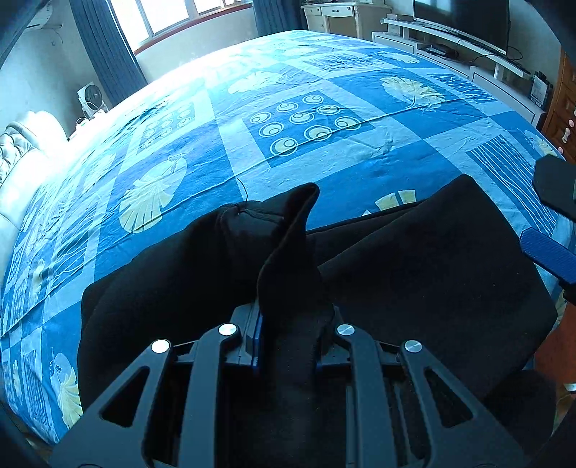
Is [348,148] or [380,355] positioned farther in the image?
[348,148]

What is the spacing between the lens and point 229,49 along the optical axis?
908 millimetres

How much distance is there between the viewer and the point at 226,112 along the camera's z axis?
13.78 inches

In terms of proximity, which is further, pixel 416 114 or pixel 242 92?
pixel 242 92

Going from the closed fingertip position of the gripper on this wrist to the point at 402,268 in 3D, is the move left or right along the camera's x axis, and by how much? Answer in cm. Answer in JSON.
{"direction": "right", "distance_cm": 6.9}

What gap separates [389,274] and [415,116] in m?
0.267

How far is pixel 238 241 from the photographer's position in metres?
0.110

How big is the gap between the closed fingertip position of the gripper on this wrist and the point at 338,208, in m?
0.093

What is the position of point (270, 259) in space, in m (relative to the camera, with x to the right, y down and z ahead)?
(-0.007, 0.012, 0.097)

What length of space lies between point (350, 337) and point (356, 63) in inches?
23.39

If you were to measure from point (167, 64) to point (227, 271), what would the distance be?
10.422ft

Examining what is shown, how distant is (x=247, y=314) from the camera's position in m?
0.091

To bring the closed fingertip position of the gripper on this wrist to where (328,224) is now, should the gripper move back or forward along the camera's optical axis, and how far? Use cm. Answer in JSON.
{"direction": "forward", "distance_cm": 5.3}

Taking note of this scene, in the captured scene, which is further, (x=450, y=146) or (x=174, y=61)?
(x=174, y=61)

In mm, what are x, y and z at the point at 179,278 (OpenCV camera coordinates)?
(-60, 26, 110)

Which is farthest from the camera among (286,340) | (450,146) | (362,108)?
(362,108)

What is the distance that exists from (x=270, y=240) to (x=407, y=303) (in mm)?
87

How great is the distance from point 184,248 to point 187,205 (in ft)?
0.443

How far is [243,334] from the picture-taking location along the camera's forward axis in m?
0.079

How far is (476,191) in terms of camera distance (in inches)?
5.11

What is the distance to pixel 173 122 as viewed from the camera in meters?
0.393

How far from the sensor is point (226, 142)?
0.941ft

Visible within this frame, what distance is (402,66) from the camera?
38.7 cm

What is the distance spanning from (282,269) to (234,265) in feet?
0.089

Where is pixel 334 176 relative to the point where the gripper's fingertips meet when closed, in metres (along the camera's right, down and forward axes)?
(0.047, -0.090, 0.080)

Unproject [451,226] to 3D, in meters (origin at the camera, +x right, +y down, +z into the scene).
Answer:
(0.112, -0.004, 0.122)

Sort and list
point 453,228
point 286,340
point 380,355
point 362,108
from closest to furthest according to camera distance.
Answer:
1. point 380,355
2. point 286,340
3. point 453,228
4. point 362,108
